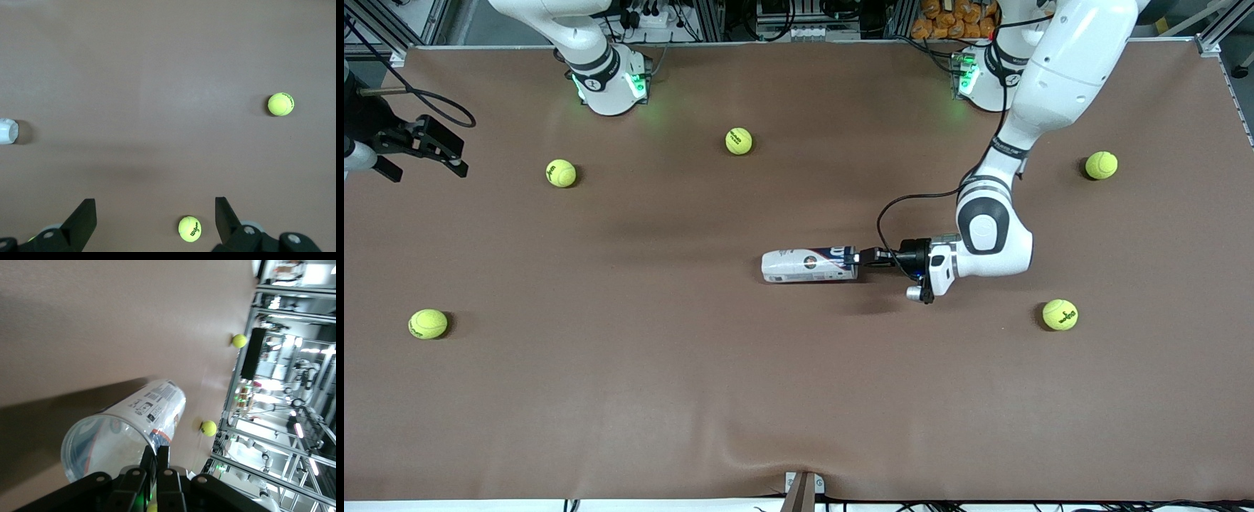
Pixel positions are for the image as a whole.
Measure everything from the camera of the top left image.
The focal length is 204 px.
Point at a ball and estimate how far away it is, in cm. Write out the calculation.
Location: (189, 229)
Edges: (178, 229), (201, 229)
Size in pixels = 201 - 178 = 23 px
True size: about 6.7 cm
Depth = focal length * true size / size in pixels = 204 * 6.7 / 23 = 59.4 cm
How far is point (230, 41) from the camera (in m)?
0.60
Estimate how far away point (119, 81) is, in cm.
60.9
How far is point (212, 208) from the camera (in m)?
0.63
